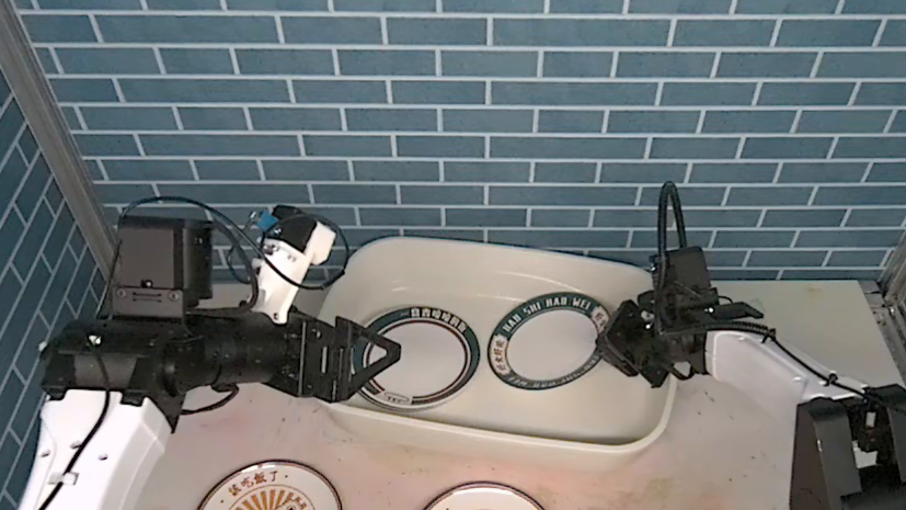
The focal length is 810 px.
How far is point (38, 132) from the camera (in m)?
1.03
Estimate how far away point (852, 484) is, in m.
0.63
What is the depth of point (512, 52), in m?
0.97
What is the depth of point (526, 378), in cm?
109.7
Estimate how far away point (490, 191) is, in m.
1.14
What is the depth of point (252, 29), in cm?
95.4
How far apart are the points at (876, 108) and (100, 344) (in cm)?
97.0
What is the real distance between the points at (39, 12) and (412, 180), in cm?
48.3
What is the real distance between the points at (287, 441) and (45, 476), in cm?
60.2
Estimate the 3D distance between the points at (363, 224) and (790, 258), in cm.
65.3
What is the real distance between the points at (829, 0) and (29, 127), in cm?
98.6
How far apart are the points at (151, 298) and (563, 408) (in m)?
0.63
